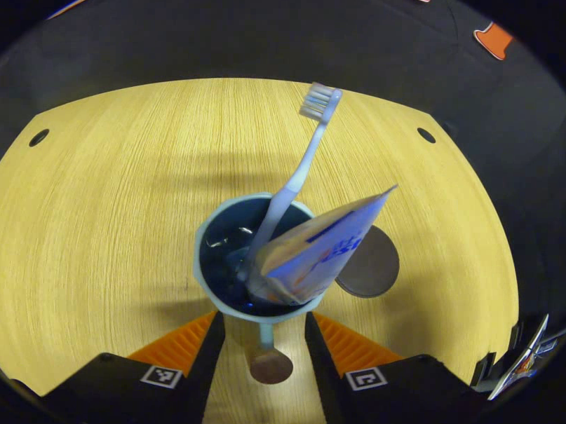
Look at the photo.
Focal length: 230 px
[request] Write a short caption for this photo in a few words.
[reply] Toothbrush and tube in a cup
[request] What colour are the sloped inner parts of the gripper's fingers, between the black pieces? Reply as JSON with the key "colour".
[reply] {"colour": "orange"}
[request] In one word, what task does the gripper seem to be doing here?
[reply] Tidying
[request] Could you estimate how far the flat dark round coaster at (376, 269) is from the camera? Write numbers in words.
[reply] Nine inches
[request] Let me check the distance from the pale wooden bench at (98, 229) to the flat dark round coaster at (376, 269). Write numbers in words.
[reply] Thirteen inches
